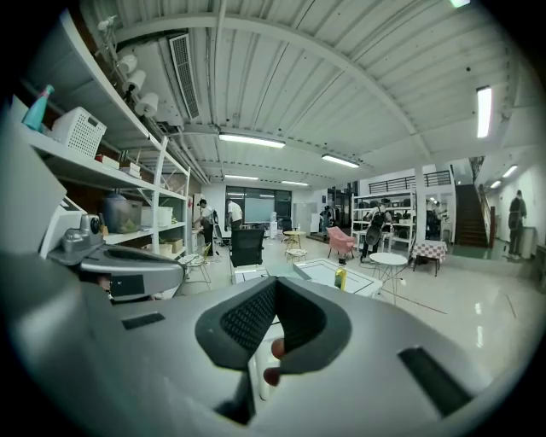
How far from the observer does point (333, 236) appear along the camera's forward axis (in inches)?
129.45

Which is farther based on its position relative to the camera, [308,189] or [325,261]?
[308,189]

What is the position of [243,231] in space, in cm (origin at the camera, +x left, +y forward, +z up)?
(46.4, 182.4, -25.0)

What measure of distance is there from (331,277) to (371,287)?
0.257 meters

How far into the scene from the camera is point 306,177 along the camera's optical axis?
4.922 meters

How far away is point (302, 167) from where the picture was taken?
4.368m

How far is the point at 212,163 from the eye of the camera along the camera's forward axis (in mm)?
3964

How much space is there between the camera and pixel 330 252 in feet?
11.342

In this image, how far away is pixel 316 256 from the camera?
3441 mm

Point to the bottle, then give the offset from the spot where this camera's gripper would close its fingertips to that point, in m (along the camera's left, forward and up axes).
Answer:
(341, 277), offset (-0.320, 0.429, -0.248)

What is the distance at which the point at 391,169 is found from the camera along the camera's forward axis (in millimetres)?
3067

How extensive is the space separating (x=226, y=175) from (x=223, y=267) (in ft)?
10.992

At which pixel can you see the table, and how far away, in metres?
(317, 271), 0.868 metres

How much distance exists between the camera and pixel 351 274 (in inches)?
30.18

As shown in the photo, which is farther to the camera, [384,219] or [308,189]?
[308,189]

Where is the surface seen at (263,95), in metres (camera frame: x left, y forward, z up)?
(0.181, 1.473, 1.743)

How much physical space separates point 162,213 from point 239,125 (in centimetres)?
211.4

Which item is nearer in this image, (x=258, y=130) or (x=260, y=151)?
(x=258, y=130)

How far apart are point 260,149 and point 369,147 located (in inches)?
110.04
